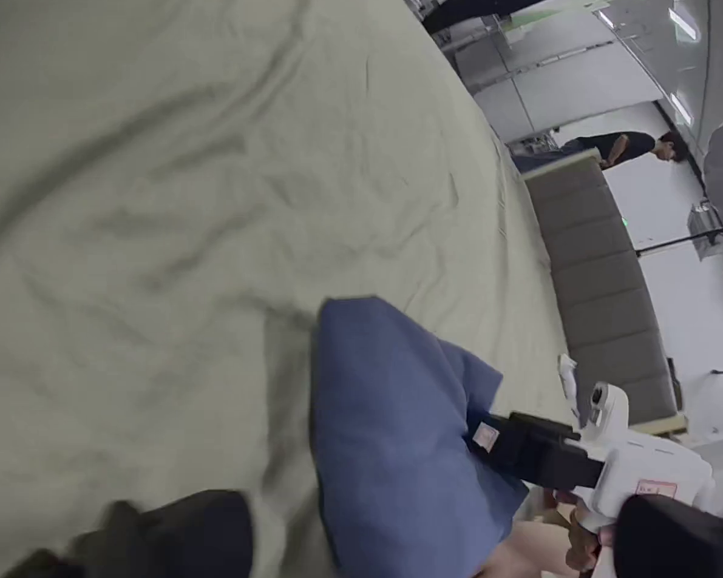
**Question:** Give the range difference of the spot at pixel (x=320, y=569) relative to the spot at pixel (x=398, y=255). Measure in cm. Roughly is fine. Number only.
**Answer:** -17

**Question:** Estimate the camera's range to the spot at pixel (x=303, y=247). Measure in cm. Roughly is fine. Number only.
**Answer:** 21

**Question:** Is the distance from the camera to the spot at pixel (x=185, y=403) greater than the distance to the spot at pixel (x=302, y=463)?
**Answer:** no

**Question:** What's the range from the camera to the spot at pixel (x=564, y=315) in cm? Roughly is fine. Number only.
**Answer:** 111

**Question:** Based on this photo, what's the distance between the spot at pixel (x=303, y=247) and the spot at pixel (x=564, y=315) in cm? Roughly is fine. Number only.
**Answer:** 119

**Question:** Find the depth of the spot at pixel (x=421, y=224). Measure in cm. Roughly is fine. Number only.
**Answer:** 37

